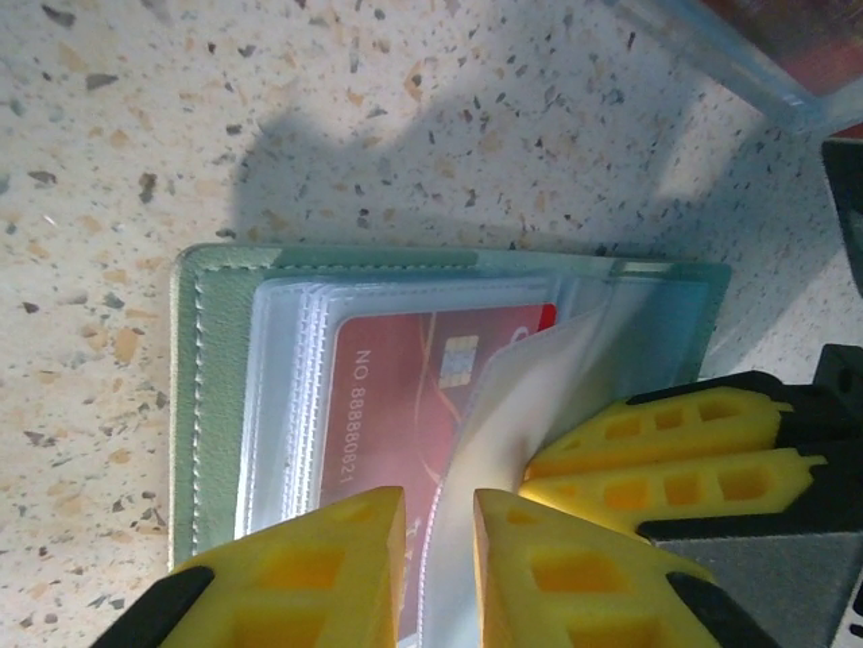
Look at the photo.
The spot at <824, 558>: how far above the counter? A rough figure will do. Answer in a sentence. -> Its height is 3 inches.
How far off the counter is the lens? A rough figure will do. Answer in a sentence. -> The camera is at 3 inches.
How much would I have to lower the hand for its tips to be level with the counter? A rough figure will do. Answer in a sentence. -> The tips are 1 inch up.
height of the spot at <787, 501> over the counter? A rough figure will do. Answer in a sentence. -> It's 2 inches up.
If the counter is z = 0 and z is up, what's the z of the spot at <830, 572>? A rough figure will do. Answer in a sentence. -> Its height is 3 inches.
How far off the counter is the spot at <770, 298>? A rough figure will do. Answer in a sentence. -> Its height is 0 inches.
